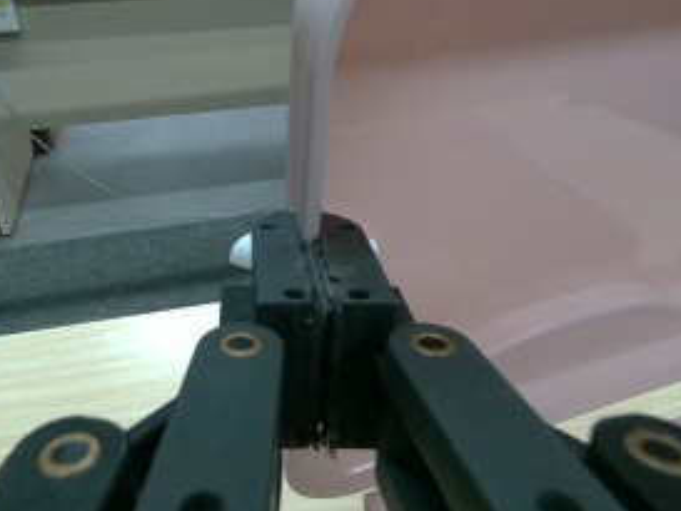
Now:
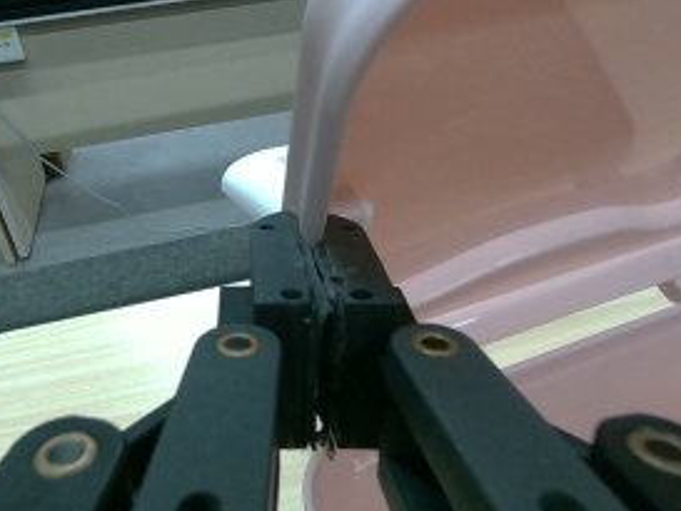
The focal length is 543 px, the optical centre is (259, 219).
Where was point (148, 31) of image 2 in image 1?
[149, 11]
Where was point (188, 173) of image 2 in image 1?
[180, 158]
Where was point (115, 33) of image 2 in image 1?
[116, 11]
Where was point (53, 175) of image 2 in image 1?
[41, 152]
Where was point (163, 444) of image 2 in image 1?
on the gripper
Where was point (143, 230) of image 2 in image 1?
[131, 214]
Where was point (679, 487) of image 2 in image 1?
on the gripper
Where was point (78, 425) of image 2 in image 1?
on the gripper
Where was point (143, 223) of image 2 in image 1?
[131, 206]
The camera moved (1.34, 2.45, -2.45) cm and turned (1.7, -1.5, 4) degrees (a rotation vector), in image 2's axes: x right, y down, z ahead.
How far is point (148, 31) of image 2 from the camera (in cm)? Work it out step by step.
Match in image 1: (149, 11)
Lens distortion: small
Without the rotation = (149, 11) rotated by (-1.7, 1.5, -4) degrees = (151, 38)
Parallax in y = 38 - 31 = 7 px, too small to triangulate
Estimated depth ≈ 138.3 cm
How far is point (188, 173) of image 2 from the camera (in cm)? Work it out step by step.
Match in image 1: (180, 158)
Lens distortion: small
Without the rotation = (180, 158) rotated by (-1.7, 1.5, -4) degrees = (191, 180)
Parallax in y = 180 - 173 = 7 px, too small to triangulate
Estimated depth ≈ 202.6 cm
